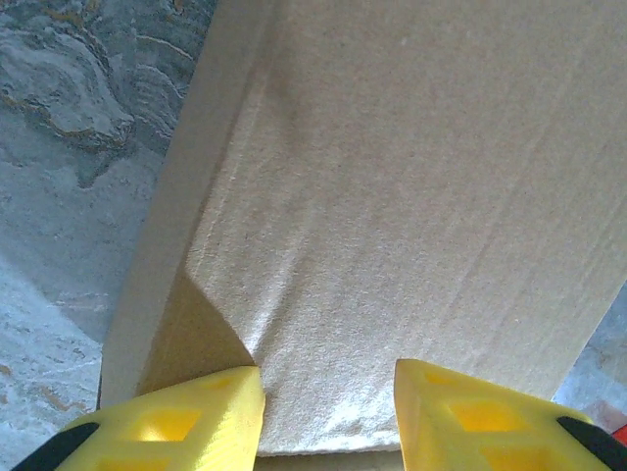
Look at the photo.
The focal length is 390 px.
Where along the depth axis is pixel [109, 286], counting from the camera?
[1] 0.6 in
[2] 4.6 in
[3] 1.2 in
[4] 2.3 in

2

What's nearer the camera in this picture, pixel [141, 232] or pixel [487, 415]?
[1] pixel [141, 232]
[2] pixel [487, 415]

2

Pixel [376, 191]: less than 4 in from camera?
[1] Yes
[2] No

1

So is pixel [458, 72] further from the camera than 4.6 in, would you say?
[1] Yes
[2] No

2

Compute the depth of pixel [201, 393] in camera coordinates.
[1] 2.9 in
[2] 1.5 in

1

Need depth of pixel [351, 64] from the camera.
[1] 6.8 in
[2] 10.3 in
[3] 4.4 in
[4] 2.9 in

4

How much distance lies between pixel [458, 72] and pixel [487, 415], point to point?
[1] 5.8 in
[2] 2.8 in

2

